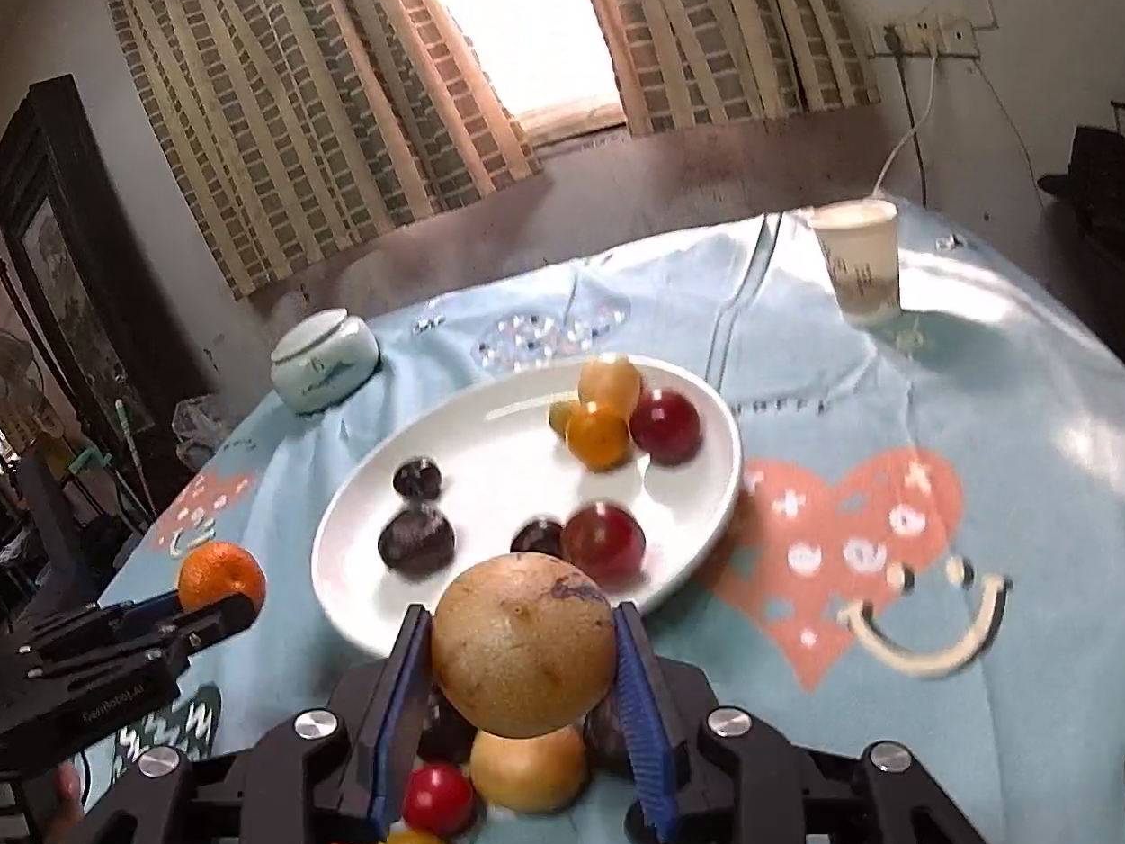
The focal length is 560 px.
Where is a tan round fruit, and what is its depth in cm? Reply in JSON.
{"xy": [524, 640], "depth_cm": 10.1}
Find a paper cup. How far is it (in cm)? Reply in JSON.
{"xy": [854, 229], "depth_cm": 30.4}
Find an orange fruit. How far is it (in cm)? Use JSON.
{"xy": [219, 571], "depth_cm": 21.9}
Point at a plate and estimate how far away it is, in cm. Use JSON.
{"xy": [504, 465], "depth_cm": 37.4}
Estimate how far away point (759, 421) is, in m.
0.319
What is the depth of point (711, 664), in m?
0.212
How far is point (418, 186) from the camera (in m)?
0.927
